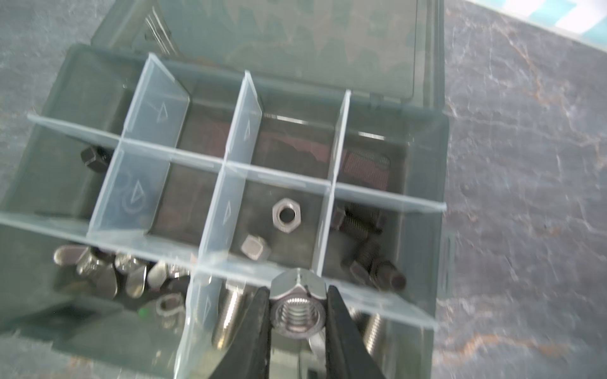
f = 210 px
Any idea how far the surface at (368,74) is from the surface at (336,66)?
about 0.033 m
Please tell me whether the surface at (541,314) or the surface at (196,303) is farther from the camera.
the surface at (541,314)
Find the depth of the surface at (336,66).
about 0.216 m
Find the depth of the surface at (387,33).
about 0.222 m
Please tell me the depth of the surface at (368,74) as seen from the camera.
about 0.213 m
